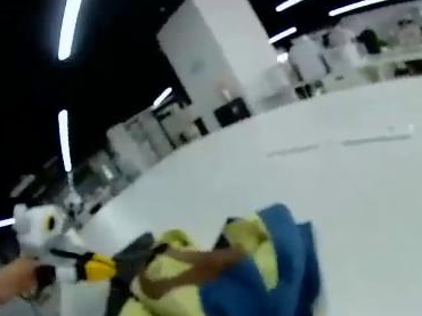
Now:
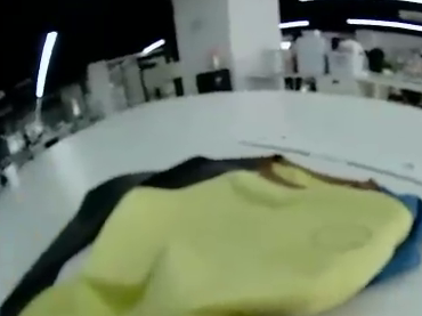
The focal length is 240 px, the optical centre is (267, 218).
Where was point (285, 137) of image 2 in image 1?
[301, 141]
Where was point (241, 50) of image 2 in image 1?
[245, 76]
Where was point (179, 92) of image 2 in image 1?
[203, 132]
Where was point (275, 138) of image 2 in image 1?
[292, 145]
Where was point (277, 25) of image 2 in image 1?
[268, 41]
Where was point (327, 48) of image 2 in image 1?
[320, 48]
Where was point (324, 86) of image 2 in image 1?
[331, 85]
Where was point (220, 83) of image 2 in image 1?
[238, 112]
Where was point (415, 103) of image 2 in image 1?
[421, 71]
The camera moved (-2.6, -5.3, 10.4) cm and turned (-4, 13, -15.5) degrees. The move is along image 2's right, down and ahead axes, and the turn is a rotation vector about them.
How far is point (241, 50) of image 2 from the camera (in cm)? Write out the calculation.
In image 1: (245, 76)
Lens distortion: too large to triangulate
Depth ≈ 223.2 cm
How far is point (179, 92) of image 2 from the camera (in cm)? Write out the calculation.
In image 1: (203, 132)
Lens distortion: too large to triangulate
Depth ≈ 294.8 cm
